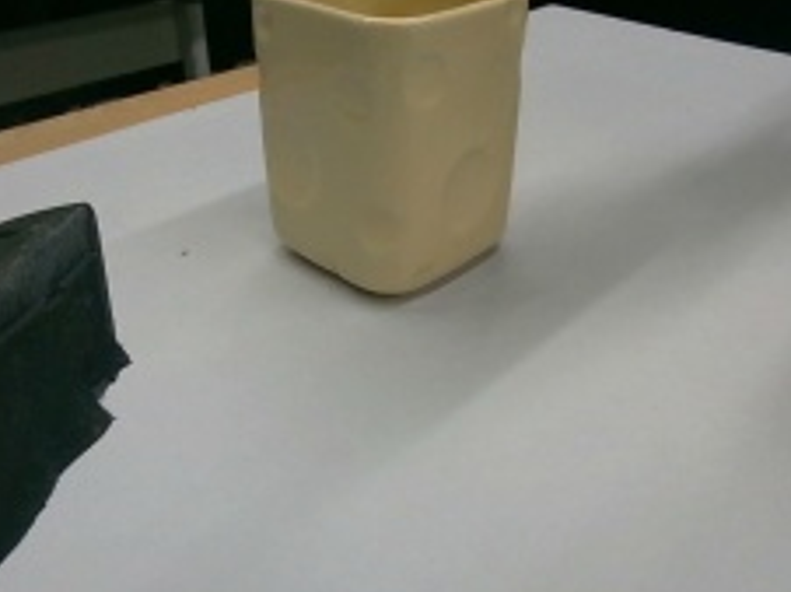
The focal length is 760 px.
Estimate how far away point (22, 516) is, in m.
0.075
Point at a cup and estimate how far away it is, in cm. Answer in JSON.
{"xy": [386, 117], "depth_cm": 25.4}
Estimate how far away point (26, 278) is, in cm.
7.7
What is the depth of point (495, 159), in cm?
29.9
